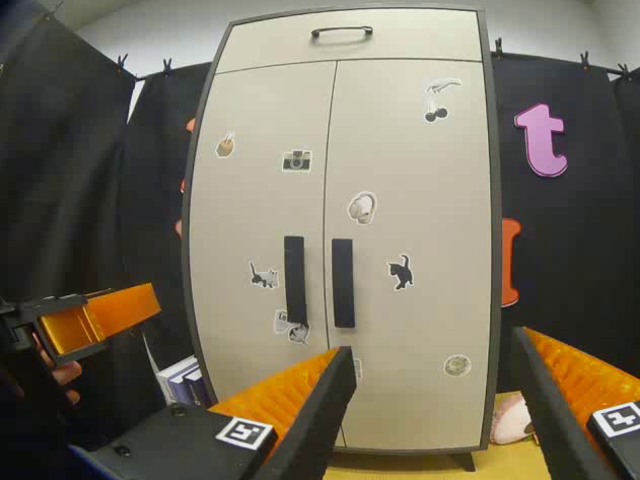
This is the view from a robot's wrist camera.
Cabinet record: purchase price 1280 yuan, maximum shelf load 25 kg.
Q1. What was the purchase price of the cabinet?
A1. The cabinet's purchase price was 1280 yuan.

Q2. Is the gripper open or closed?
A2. Open

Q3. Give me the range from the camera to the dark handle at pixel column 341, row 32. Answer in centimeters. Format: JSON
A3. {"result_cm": 51.9}

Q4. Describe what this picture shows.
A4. A gripper with orange fingers is in front of a pale two-door cabinet with stickers on it, with black curtains hanging on either side.

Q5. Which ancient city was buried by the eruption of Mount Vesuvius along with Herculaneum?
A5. Pompeii

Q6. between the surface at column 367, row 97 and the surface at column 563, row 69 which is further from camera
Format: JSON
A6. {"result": "surface at column 563, row 69"}

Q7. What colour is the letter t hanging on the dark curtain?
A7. Pink

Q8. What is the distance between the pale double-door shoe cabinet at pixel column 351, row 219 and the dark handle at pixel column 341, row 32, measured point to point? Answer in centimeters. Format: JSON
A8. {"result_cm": 41.7}

